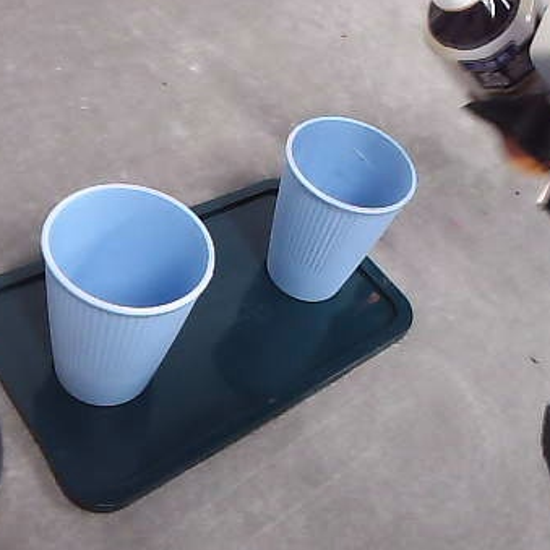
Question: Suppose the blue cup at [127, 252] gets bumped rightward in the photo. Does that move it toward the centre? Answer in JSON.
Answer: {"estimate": "yes"}

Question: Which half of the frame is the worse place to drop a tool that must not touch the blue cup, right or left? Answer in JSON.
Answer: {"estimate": "left"}

